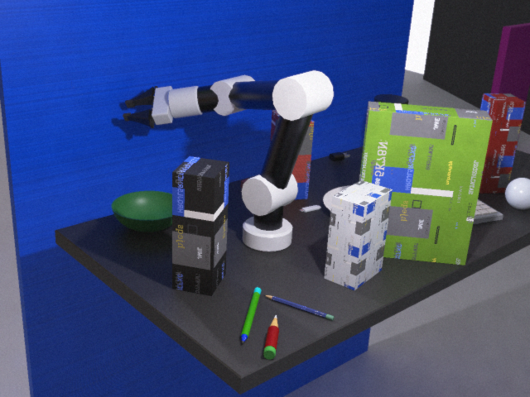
Q1. I need the actual distance from the marker located at 272,340 to the bowl located at 144,210, not the on-screen one.
A) 27 cm
B) 49 cm
A1. B

Q2. Give the depth of the bowl located at 144,210 relative to the camera.
A) 241 cm
B) 136 cm
A2. B

Q3. Estimate the distance from the camera to the box located at 501,140.
A) 151 cm
B) 107 cm
A3. A

Q4. Camera-wise, the marker located at 272,340 or the spot at 273,175, which is closer?
A) the marker located at 272,340
B) the spot at 273,175
A4. A

Q5. How far is the spot at 387,137 away from the spot at 273,175?
A) 47 cm
B) 31 cm
C) 20 cm
D) 73 cm
A5. C

Q6. Am I right that the spot at 456,327 is closer to the camera than the spot at 239,206, or not?
A) No
B) Yes
A6. A

Q7. does the spot at 387,137 sit closer to the lens than the spot at 507,97 does
A) Yes
B) No
A7. A

